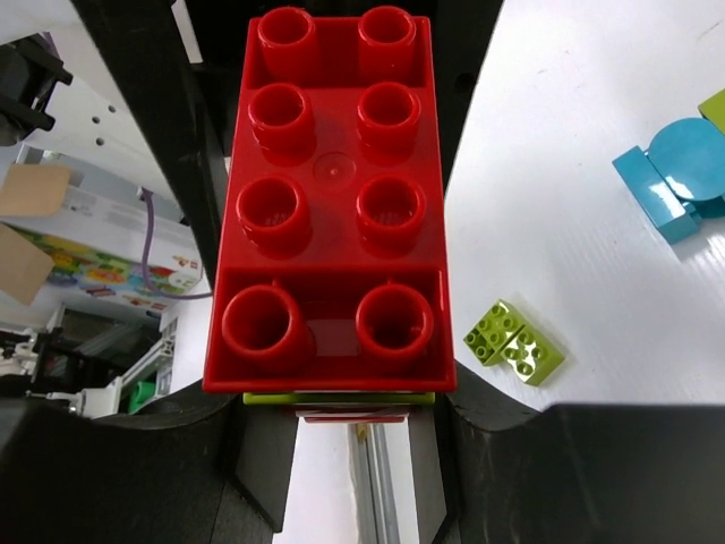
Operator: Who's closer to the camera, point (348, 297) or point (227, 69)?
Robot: point (348, 297)
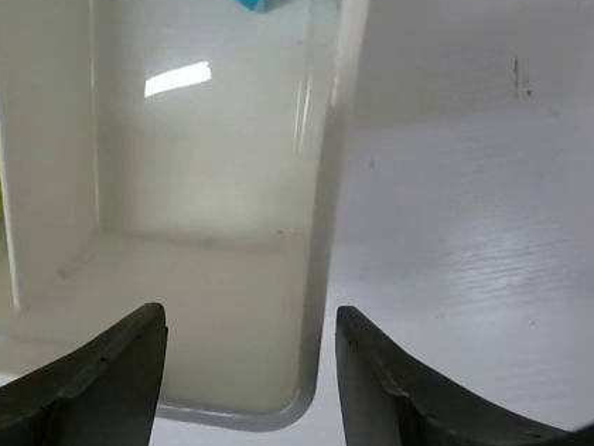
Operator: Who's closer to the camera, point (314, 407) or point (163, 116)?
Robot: point (163, 116)
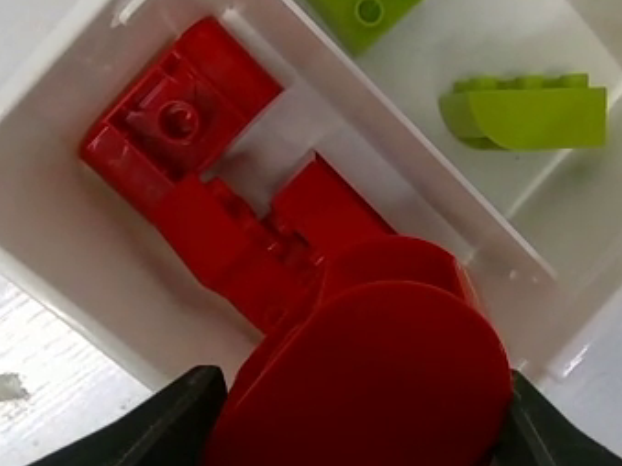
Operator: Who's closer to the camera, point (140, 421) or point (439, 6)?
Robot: point (140, 421)
